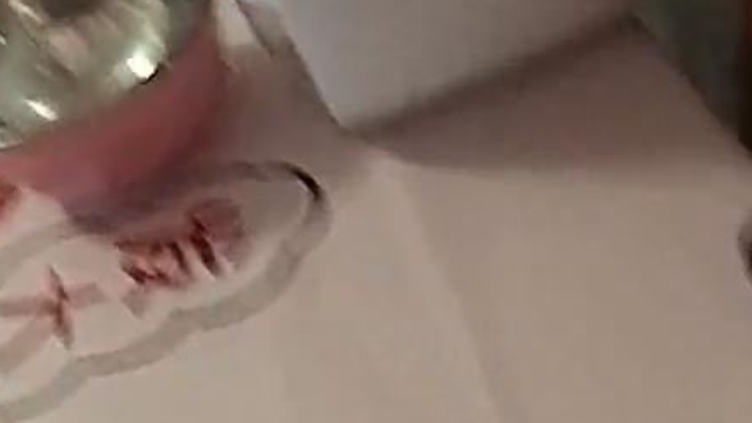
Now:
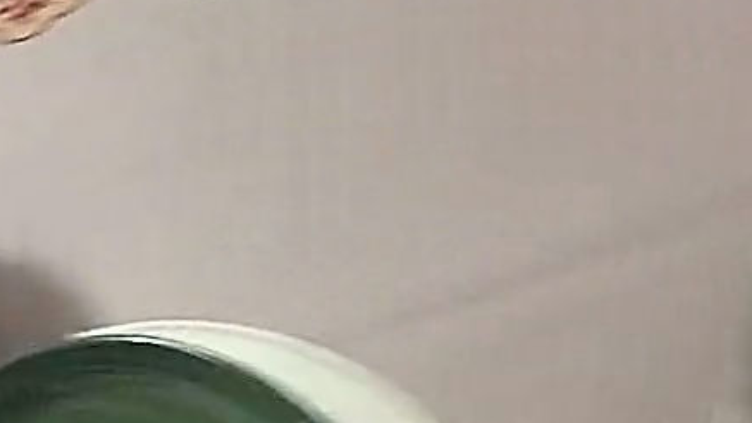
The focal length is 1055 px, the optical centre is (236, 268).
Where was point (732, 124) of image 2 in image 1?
out of view
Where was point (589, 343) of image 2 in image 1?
out of view
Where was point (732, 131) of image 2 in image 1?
out of view
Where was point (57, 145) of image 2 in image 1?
out of view
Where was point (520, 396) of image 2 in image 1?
out of view
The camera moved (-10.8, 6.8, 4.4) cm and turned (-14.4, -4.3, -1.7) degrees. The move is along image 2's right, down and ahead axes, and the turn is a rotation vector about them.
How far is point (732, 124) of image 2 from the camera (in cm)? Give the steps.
Match in image 1: out of view, so can't triangulate
Depth ≈ 24.6 cm
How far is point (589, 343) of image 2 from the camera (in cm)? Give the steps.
Match in image 1: out of view, so can't triangulate
Depth ≈ 23.7 cm
